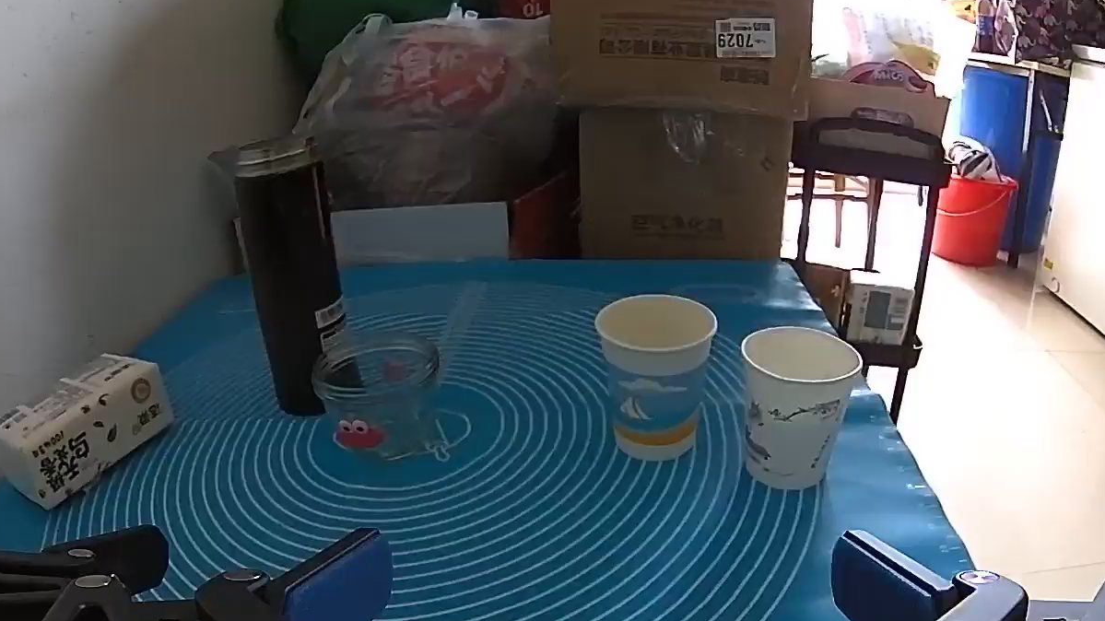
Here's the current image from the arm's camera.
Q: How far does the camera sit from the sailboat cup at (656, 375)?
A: 38.2 centimeters
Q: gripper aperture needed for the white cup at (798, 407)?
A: 5.7 centimeters
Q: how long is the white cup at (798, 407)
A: 9.7 centimeters
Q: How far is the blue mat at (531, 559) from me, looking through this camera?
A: 34.3 centimeters
